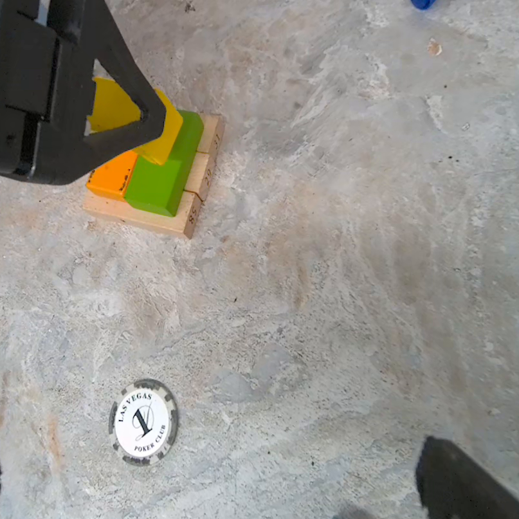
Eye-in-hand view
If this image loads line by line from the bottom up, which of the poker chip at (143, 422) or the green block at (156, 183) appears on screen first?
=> The poker chip
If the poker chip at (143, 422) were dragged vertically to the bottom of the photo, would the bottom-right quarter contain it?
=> No
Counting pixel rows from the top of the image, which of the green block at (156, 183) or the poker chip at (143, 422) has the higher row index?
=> The poker chip
